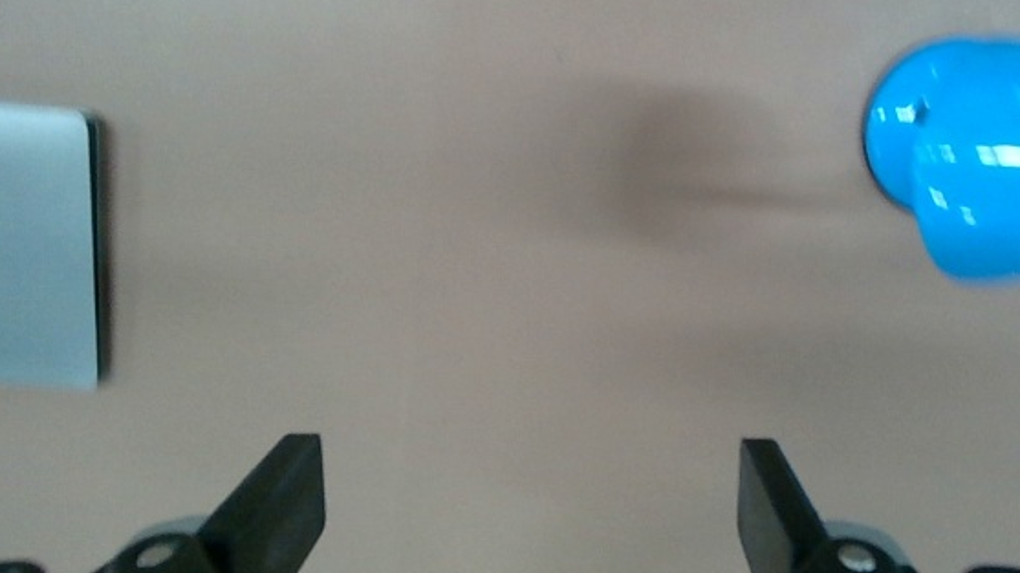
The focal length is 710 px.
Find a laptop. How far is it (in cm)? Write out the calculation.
Pixel: (43, 244)
Edge pixels: (52, 107), (52, 387)
Size in the image = 387 - 107 = 280 px
True size ≈ 21.5 cm
Depth = focal length * true size / size in the image = 710 * 21.5 / 280 = 54.5 cm
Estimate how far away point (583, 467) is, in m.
0.584
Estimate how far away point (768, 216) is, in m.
0.555
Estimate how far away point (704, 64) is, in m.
0.531
